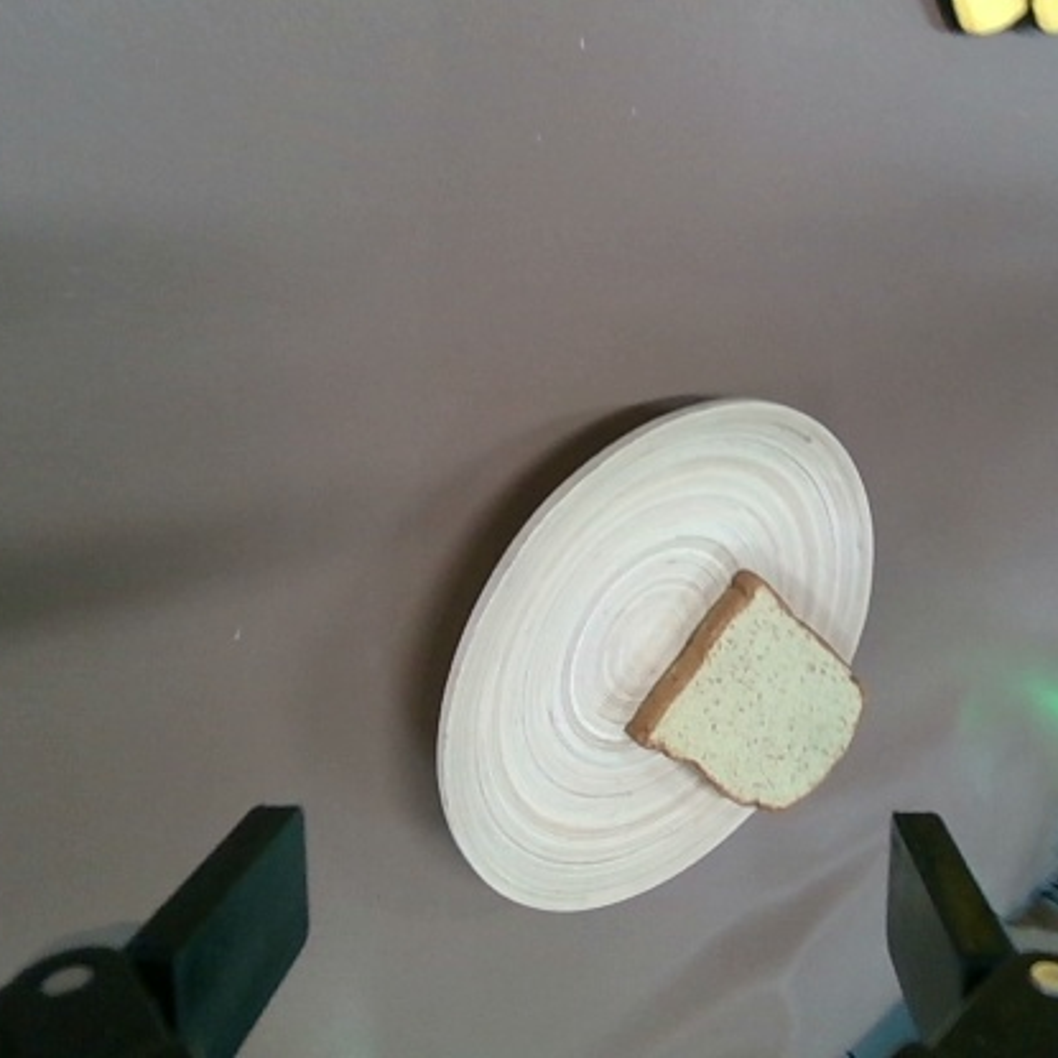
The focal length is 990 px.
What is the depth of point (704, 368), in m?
0.524
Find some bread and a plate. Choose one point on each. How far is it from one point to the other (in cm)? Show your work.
Bread: pixel (753, 707), depth ≈ 58.0 cm
Plate: pixel (572, 817), depth ≈ 53.9 cm
Gap in the image plane ≈ 11.4 cm
Depth gap = 58.0 − 53.9 = 4.1 cm
Distance = √(gap in the image plane² + depth gap²) = √(11.4² + 4.1²) = 12.1 cm
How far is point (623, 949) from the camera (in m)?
0.647
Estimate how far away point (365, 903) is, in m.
0.491
